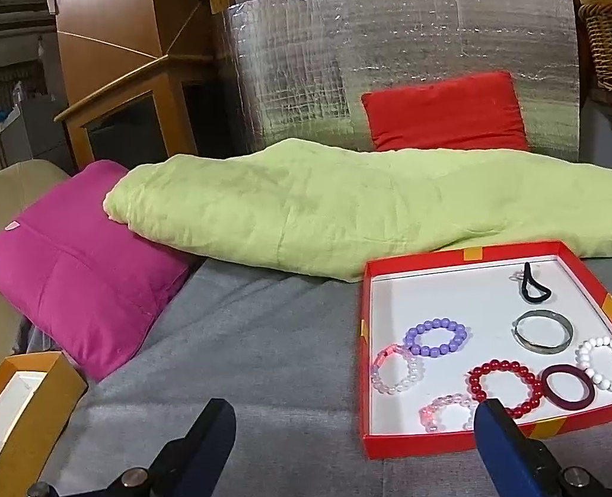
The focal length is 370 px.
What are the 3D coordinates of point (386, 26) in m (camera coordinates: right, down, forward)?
(0.192, -0.613, 0.839)

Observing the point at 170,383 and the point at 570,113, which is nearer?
the point at 170,383

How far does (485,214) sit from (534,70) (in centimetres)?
67.9

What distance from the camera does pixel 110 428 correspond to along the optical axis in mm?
318

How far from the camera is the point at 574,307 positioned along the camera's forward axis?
313 millimetres

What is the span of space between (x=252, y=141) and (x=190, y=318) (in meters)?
0.71

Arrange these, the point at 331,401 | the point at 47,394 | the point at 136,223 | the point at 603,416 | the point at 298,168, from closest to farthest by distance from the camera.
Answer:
the point at 603,416, the point at 331,401, the point at 47,394, the point at 136,223, the point at 298,168

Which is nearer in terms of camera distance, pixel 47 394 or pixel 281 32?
pixel 47 394

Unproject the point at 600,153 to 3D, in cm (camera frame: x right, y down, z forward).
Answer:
(88.2, -34.4, 82.8)

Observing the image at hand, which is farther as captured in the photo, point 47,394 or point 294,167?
point 294,167

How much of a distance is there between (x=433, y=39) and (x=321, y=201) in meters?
0.68

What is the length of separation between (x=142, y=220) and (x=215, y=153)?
0.58 meters

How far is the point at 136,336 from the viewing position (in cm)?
44.7

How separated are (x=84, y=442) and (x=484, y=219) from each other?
55.7cm

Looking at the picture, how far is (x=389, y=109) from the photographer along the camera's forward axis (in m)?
0.90

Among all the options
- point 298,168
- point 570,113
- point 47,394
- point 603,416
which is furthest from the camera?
point 570,113

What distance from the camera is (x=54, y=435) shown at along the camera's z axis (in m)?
0.32

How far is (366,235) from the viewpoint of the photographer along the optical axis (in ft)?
1.48

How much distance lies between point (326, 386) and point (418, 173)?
0.37 m

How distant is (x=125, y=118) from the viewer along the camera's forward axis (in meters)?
0.89

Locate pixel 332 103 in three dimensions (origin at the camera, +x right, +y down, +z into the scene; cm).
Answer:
(6.6, -41.6, 98.0)

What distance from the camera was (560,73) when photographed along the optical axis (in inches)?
29.03

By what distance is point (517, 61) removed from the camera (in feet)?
2.56
